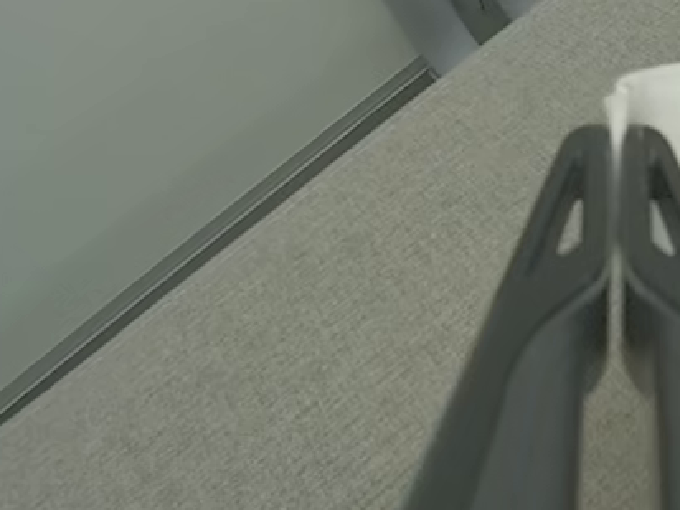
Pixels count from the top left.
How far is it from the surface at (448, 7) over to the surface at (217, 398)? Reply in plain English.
From the surface at (448, 7) to the surface at (217, 398) it is 0.416 m.
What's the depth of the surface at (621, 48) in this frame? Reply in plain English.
The range from the camera to the surface at (621, 48) is 0.252 m.
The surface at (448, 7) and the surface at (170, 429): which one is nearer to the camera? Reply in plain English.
Of the surface at (448, 7) and the surface at (170, 429), the shallower in depth is the surface at (170, 429).
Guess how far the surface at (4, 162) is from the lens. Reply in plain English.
From the lens, the surface at (4, 162) is about 0.554 m away.
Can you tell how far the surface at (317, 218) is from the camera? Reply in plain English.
The image puts the surface at (317, 218) at a depth of 0.279 m.
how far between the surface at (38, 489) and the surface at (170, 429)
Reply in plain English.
The estimated distance from the surface at (170, 429) to the surface at (38, 489) is 0.044 m.
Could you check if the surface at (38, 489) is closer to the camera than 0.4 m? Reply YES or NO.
YES.
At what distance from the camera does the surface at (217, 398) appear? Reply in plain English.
The distance between the lens and the surface at (217, 398) is 0.263 m.
